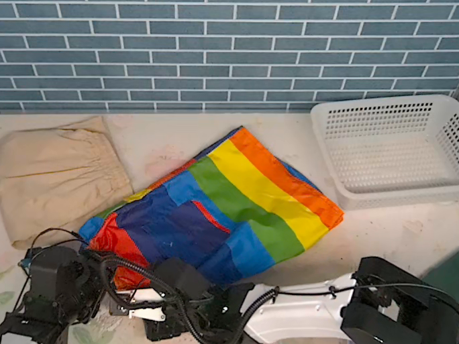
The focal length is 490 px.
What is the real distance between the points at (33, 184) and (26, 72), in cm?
30.1
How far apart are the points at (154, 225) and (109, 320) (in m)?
0.199
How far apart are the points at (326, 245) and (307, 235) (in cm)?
4.6
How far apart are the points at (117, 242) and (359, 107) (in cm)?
62.1
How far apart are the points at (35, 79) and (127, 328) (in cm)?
64.5
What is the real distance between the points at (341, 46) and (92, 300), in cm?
77.1
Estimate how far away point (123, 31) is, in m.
1.103
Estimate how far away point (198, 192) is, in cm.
106.9
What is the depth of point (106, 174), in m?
1.066
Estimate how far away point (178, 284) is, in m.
0.692
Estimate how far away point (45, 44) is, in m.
1.120
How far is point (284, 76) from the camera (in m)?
1.198
